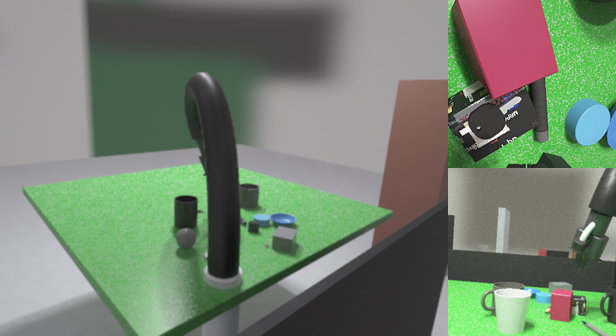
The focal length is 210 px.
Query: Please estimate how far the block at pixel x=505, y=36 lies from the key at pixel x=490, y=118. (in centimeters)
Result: That's roughly 6.6 cm.
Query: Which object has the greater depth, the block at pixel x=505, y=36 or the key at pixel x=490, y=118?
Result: The key is further away.
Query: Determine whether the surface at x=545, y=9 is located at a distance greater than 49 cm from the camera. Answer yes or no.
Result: No.
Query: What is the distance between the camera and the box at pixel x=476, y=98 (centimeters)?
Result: The depth is 15.6 cm.
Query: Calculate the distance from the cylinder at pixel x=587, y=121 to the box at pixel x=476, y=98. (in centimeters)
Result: That's roughly 13.7 cm.
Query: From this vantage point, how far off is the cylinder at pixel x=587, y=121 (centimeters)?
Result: Its depth is about 23.3 cm.
